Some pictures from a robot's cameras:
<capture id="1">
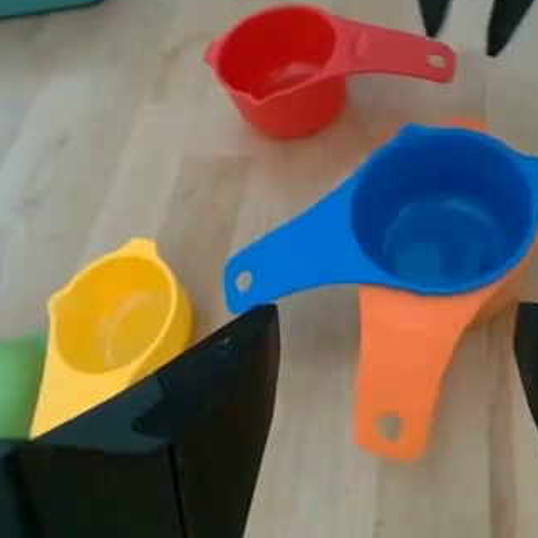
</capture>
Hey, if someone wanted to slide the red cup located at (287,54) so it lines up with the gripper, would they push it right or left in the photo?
right
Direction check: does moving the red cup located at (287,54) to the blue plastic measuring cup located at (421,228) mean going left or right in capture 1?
right
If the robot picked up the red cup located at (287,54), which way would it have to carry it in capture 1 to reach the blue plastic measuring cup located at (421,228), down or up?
down
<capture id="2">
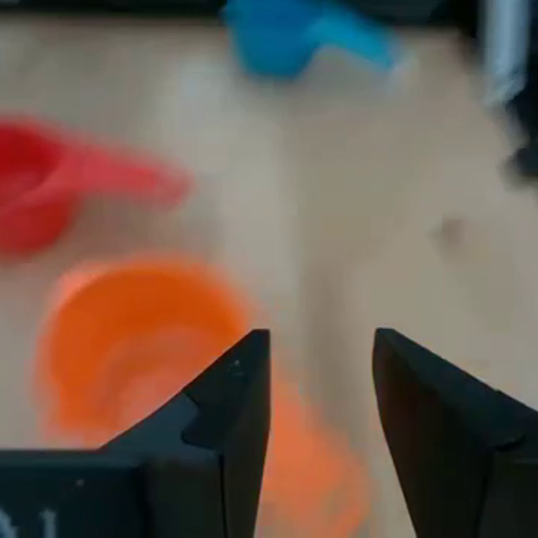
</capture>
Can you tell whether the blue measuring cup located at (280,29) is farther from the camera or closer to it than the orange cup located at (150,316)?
farther
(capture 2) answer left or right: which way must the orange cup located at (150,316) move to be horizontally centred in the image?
right
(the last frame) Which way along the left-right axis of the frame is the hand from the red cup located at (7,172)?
right
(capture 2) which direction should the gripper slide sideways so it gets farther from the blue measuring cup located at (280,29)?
right
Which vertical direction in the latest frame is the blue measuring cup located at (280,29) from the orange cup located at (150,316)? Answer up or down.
up
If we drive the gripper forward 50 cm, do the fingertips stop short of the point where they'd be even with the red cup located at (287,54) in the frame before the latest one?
no
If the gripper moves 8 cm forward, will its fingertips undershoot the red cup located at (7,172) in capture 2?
yes
